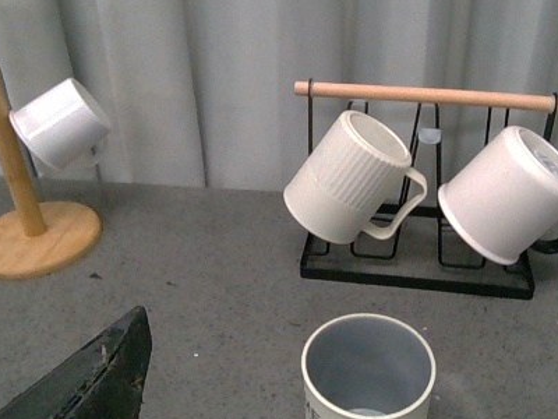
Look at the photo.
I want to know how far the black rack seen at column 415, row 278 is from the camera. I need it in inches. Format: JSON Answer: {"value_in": 20.5}
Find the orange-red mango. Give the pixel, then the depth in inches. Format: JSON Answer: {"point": null, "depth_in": null}
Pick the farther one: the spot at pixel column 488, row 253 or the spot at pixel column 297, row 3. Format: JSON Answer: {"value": "spot at pixel column 297, row 3"}
